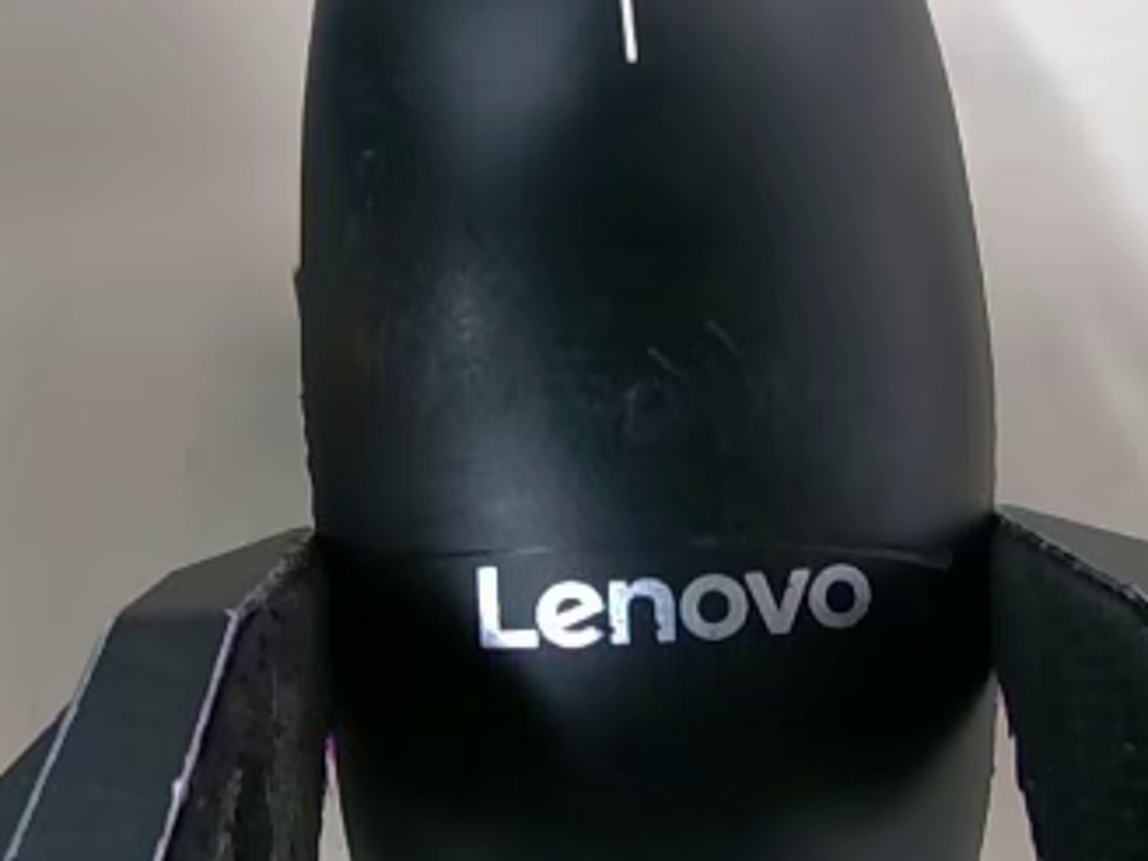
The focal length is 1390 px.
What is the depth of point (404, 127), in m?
0.104
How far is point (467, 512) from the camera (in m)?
0.093
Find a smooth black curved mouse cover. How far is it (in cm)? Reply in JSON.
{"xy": [649, 418], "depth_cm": 9.2}
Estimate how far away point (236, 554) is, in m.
0.096
